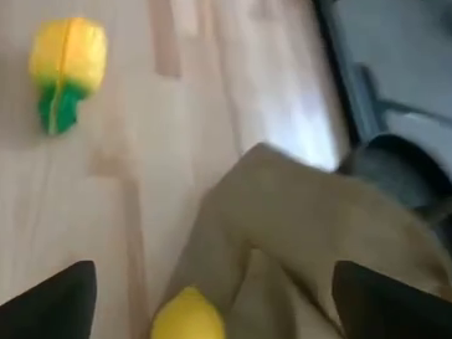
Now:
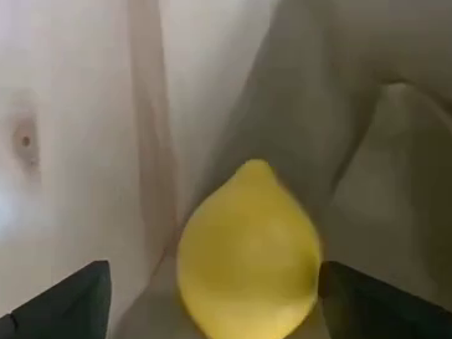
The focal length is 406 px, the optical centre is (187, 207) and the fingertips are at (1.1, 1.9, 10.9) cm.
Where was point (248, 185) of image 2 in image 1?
[189, 296]
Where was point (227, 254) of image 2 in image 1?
[179, 329]
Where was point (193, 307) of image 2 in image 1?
out of view
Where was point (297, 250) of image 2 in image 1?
[213, 326]
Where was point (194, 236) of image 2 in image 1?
[161, 323]
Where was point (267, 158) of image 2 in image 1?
[197, 286]
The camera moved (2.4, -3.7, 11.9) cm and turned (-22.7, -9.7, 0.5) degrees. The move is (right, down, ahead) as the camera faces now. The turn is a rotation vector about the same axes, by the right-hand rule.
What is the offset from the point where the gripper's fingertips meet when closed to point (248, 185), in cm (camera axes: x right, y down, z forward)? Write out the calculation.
In image 1: (189, 296)
Lens distortion: small
With the camera's turn undone = (189, 296) rotated by (22.7, 9.7, -0.5) degrees = (259, 132)
Parallax in y = 132 - 185 = -53 px
Pixels from centre = 132 - 207 = -75 px
Depth = (focal length * move down - pixels from centre * move ahead) / parallax = (406 * (-3.7) - (-75) * 11.9) / (-53) = (-1502.2 - (-892.5)) / (-53) = -609.7 / (-53) = 11.5 cm
Right of the camera = (x - centre x) * depth / focal length = (248 - 187) * 11.5 / 406 = 1.7 cm
Down from the camera = (y - centre y) * depth / focal length = (185 - 207) * 11.5 / 406 = -0.6 cm
From the fingertips = (right, down, depth) - fingertips = (1.7, -0.6, 11.5) - (1.1, 1.9, 10.9) = (0.6, -2.5, 0.6) cm
Is that point where the fingertips would close? no
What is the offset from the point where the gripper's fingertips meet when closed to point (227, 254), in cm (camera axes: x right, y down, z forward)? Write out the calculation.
In image 1: (179, 329)
Lens distortion: small
With the camera's turn undone = (179, 329) rotated by (22.7, 9.7, -0.5) degrees = (248, 164)
Parallax in y = 164 - 254 = -90 px
Pixels from centre = 164 - 207 = -43 px
Depth = (focal length * move down - pixels from centre * move ahead) / parallax = (406 * (-3.7) - (-43) * 11.9) / (-90) = (-1502.2 - (-511.7)) / (-90) = -990.5 / (-90) = 11.0 cm
Right of the camera = (x - centre x) * depth / focal length = (227 - 187) * 11.0 / 406 = 1.1 cm
Down from the camera = (y - centre y) * depth / focal length = (254 - 207) * 11.0 / 406 = 1.3 cm
From the fingertips = (right, down, depth) - fingertips = (1.1, 1.3, 11.0) - (1.1, 1.9, 10.9) = (0.0, -0.6, 0.1) cm
Is that point where the fingertips would close? yes
